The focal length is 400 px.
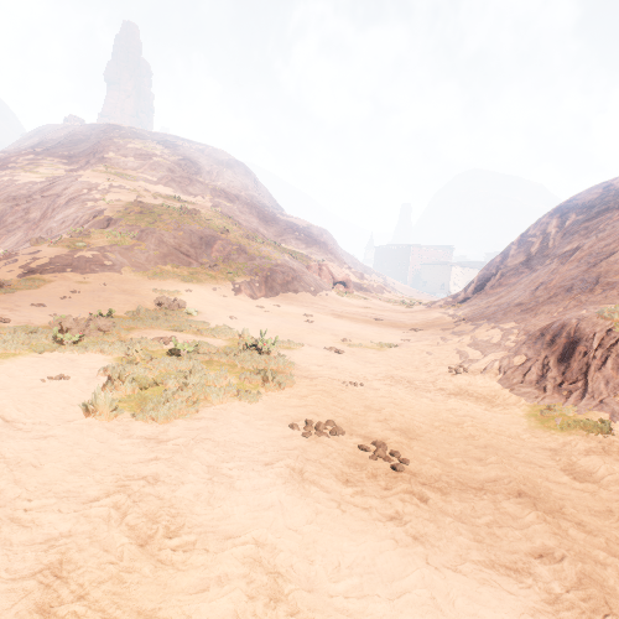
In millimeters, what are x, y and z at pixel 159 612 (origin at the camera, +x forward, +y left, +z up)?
(2790, 1022, -2019)

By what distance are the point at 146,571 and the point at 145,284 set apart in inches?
734

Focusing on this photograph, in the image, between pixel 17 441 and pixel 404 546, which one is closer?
pixel 404 546

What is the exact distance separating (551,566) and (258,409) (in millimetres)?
4200

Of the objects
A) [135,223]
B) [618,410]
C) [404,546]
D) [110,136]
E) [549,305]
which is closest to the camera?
[404,546]

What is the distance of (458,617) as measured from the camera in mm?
3174

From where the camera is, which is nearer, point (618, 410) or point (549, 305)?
point (618, 410)

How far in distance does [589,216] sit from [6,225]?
4619 cm

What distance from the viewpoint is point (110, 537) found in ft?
11.1

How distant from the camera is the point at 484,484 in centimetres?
526

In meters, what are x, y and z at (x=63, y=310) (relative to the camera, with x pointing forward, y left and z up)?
(13.21, 8.47, 0.01)

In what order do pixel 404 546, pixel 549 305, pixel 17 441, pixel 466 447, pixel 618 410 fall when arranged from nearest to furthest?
pixel 404 546 → pixel 17 441 → pixel 466 447 → pixel 618 410 → pixel 549 305

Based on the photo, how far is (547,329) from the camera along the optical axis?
414 inches

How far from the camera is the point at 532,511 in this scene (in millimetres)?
4756

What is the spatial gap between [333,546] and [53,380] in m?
5.56

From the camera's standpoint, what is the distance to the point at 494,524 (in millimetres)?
4470

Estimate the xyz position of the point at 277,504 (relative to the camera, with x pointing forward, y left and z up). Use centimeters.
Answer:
(423, 34, -198)

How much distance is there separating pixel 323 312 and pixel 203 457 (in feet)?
62.8

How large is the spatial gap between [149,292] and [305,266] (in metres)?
21.2

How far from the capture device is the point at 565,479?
18.6ft

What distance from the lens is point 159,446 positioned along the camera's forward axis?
506 centimetres

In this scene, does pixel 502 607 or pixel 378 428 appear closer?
pixel 502 607

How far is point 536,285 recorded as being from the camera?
62.8ft
